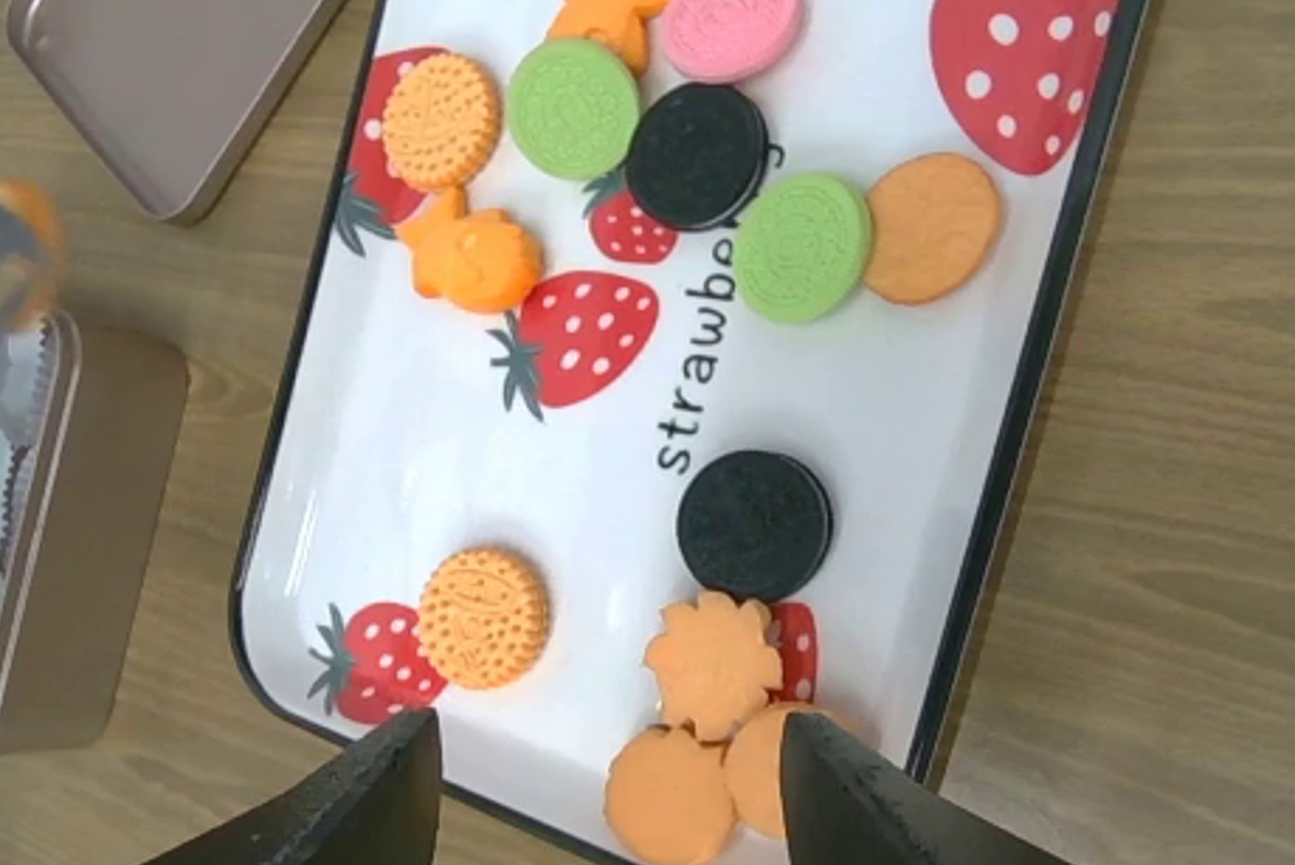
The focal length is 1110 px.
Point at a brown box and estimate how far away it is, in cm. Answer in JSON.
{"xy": [83, 536], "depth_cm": 43.8}
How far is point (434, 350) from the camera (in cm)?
39.8
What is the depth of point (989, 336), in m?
0.31
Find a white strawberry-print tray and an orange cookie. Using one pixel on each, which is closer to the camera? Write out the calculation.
White strawberry-print tray: pixel (547, 429), depth ≈ 37.5 cm
Orange cookie: pixel (716, 663), depth ≈ 32.5 cm
Compare the depths: 32.5 < 37.5
Closer to the camera: orange cookie
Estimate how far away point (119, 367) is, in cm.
43.3
